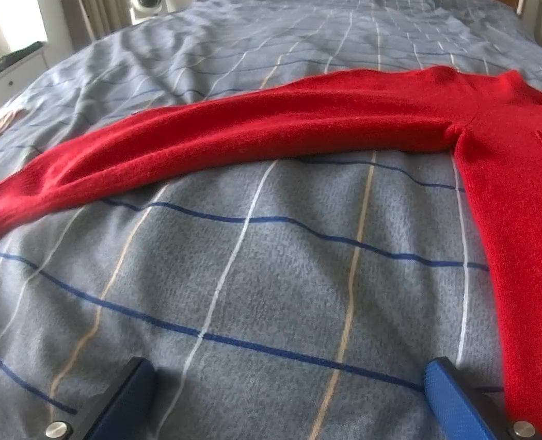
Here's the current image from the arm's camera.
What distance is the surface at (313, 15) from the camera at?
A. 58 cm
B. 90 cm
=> A. 58 cm
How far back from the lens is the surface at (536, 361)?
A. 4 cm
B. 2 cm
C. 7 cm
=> C. 7 cm
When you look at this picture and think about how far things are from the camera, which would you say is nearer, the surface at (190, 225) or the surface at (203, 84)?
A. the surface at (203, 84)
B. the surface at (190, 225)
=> B. the surface at (190, 225)
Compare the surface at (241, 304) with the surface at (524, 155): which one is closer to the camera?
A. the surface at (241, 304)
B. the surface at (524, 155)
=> A. the surface at (241, 304)
